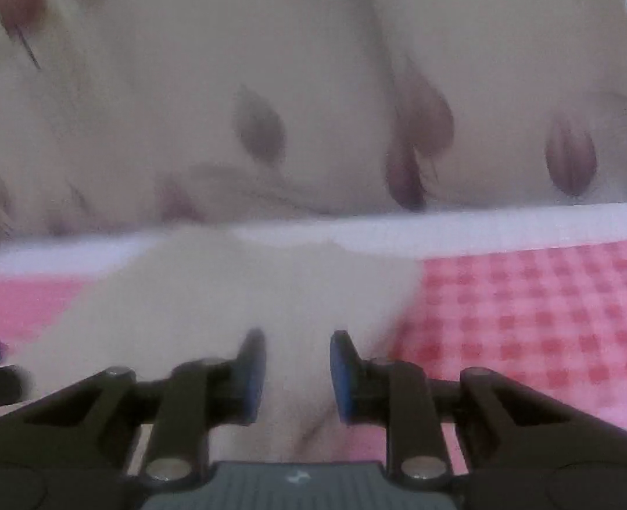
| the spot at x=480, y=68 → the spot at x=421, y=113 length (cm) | 6 |
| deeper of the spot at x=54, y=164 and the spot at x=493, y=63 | spot at x=54, y=164 |
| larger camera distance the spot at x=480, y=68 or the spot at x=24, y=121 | spot at x=24, y=121 |
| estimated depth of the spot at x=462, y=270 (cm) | 32 |
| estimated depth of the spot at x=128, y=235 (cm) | 54 |
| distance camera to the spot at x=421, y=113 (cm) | 33 |
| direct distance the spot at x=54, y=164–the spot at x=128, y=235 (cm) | 16 |
